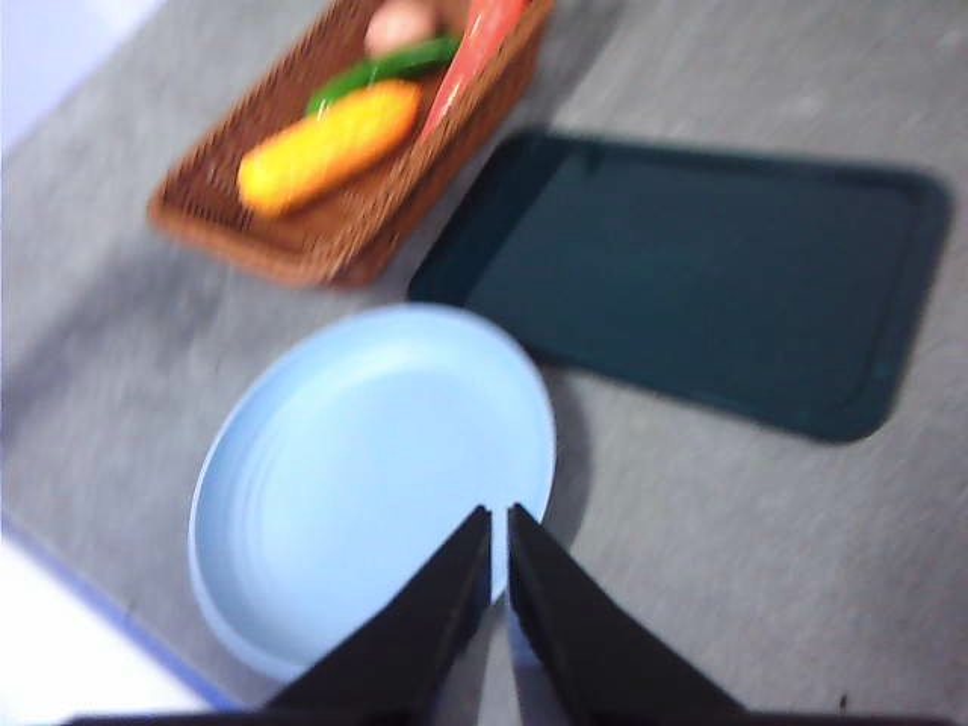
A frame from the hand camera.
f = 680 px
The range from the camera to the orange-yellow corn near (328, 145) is 45.0 centimetres.
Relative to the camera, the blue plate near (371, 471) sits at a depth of 36.9 centimetres.
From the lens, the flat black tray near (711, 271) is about 35.5 centimetres away.
